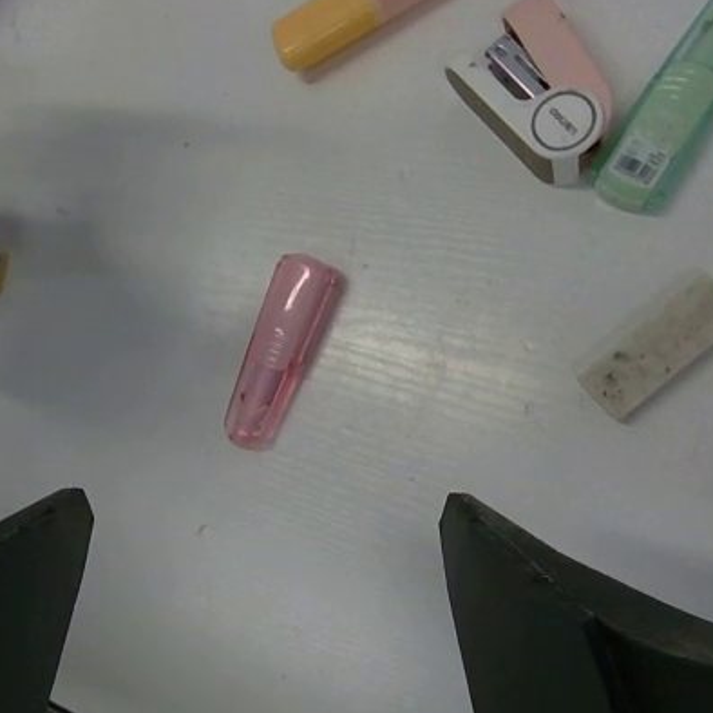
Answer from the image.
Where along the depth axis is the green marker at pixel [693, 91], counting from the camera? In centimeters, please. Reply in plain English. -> From where the picture was taken, the green marker at pixel [693, 91] is about 23.7 centimeters away.
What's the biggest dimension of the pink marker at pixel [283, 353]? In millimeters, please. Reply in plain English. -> The physical length of the pink marker at pixel [283, 353] comes to roughly 85 millimeters.
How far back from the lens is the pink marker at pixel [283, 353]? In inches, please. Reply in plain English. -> The distance between the lens and the pink marker at pixel [283, 353] is 11.6 inches.
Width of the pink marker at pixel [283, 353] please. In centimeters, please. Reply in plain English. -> From the image, the width of the pink marker at pixel [283, 353] is estimated at 2.6 centimeters.
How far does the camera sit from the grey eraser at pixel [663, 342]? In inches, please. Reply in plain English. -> Relative to the camera, the grey eraser at pixel [663, 342] sits at a depth of 9.4 inches.
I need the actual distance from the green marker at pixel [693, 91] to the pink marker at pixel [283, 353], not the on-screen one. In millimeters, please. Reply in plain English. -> The distance from the green marker at pixel [693, 91] to the pink marker at pixel [283, 353] is 172 millimeters.
